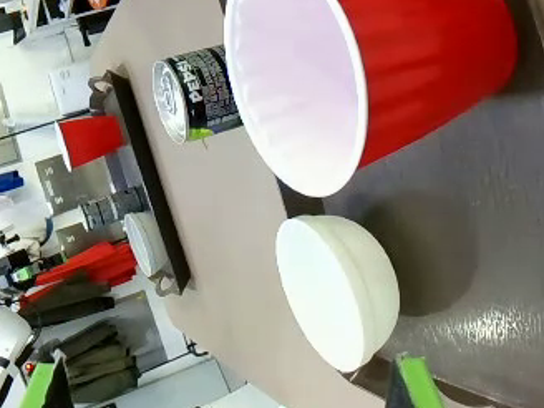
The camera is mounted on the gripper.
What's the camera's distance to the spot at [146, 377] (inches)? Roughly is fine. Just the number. 186
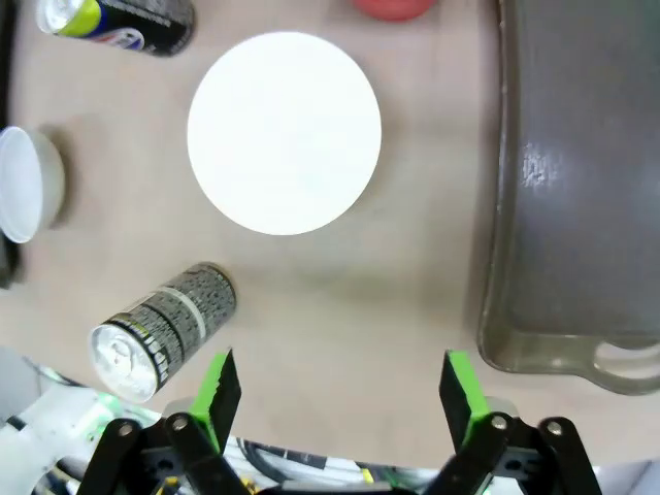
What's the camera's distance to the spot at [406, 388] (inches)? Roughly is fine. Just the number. 11
